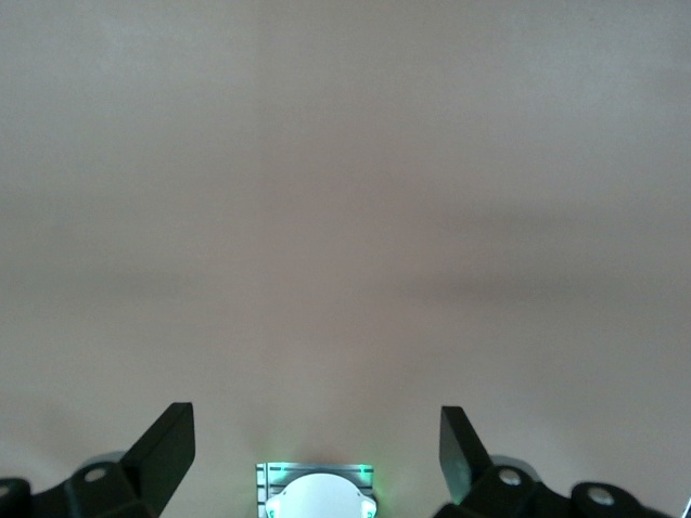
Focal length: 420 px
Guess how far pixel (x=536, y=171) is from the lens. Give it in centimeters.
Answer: 53.7 centimeters
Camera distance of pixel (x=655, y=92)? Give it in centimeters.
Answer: 50.8 centimeters
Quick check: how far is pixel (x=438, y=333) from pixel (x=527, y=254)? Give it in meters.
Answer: 0.167 meters
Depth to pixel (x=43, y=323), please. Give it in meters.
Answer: 0.599 meters
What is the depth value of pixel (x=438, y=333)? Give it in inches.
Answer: 24.1 inches
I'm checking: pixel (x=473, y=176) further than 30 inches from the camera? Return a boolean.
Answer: false
